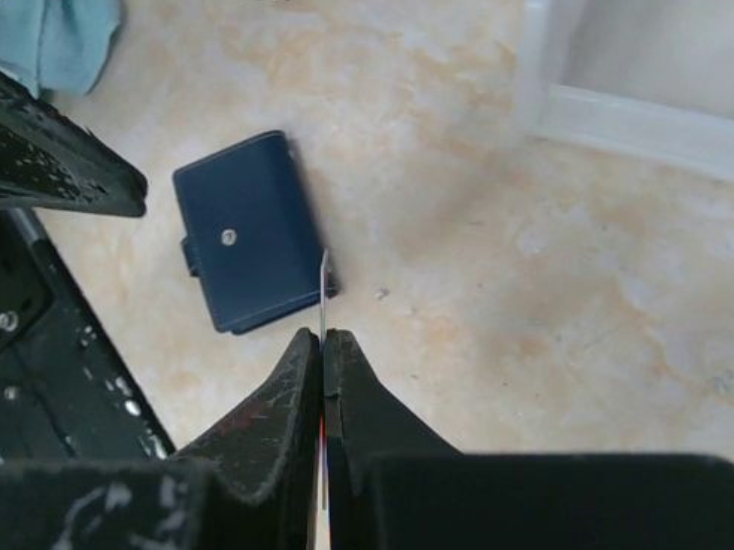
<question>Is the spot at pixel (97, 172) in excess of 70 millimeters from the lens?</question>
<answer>yes</answer>
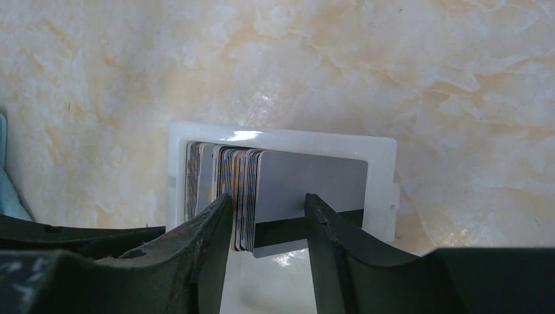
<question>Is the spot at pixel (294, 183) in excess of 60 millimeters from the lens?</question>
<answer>yes</answer>
